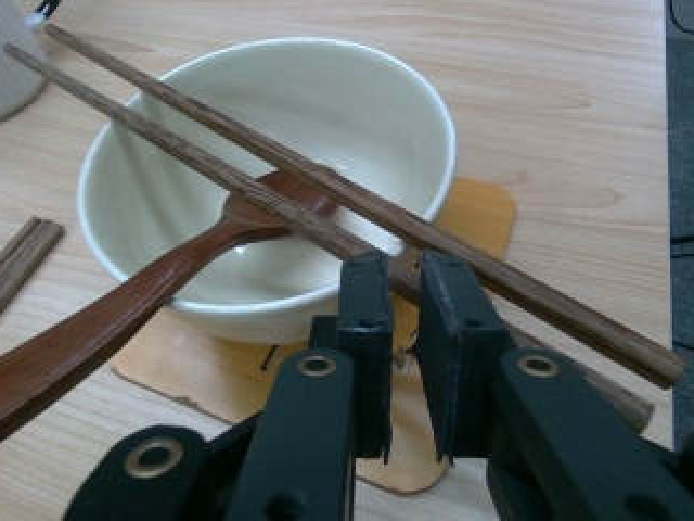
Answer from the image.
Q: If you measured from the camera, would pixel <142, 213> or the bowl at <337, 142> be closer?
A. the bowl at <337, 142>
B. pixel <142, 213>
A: B
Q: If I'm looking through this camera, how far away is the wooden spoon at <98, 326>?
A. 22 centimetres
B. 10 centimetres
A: B
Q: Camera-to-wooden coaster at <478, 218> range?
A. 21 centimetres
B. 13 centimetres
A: A
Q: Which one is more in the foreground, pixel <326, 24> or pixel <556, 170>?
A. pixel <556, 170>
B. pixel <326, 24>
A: A
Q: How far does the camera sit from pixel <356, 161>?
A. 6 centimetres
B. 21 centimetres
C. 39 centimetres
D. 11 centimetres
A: B
